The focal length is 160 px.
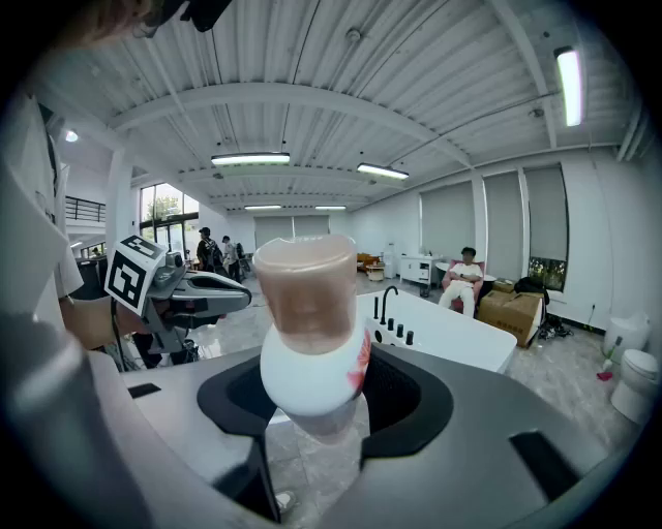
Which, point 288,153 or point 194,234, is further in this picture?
point 194,234

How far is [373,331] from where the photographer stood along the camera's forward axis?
1.166 meters

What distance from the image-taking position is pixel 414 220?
4.056 metres

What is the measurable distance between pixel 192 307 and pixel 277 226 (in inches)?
247.49

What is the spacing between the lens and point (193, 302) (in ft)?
0.534

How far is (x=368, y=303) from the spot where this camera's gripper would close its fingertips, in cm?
174.7

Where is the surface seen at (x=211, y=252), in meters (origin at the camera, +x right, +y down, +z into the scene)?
(-2.204, -0.248, 2.498)

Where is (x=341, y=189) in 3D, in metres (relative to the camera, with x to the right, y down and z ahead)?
(0.378, -2.389, 4.575)

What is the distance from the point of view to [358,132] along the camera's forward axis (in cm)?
189.2

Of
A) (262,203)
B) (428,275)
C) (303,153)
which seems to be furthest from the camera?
(262,203)

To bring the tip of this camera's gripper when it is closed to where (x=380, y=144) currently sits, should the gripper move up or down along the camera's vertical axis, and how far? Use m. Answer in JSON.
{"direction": "up", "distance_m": 2.119}

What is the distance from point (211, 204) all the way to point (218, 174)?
2730mm

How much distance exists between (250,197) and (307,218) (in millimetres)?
2457

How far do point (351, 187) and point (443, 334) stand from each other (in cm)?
446.1

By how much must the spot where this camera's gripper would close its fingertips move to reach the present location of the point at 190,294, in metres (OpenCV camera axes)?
(-0.174, -0.015, 0.055)

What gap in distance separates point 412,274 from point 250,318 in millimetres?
3826

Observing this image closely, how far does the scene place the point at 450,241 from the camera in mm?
3186

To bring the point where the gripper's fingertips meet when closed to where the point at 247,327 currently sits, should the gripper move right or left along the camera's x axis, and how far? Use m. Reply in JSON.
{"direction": "left", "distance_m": 1.287}

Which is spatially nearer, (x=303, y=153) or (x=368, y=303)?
(x=368, y=303)

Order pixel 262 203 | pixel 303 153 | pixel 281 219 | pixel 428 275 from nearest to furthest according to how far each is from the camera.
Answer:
pixel 303 153
pixel 428 275
pixel 262 203
pixel 281 219

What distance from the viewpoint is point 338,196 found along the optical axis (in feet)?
16.919

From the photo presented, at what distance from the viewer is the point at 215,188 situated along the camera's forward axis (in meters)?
3.258

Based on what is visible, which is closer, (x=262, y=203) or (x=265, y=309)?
(x=265, y=309)

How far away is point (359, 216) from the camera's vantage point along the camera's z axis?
659.3 cm

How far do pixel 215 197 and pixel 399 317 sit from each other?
5.492m

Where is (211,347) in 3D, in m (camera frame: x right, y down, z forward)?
(-1.540, 1.069, 1.605)

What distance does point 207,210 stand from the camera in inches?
197.11
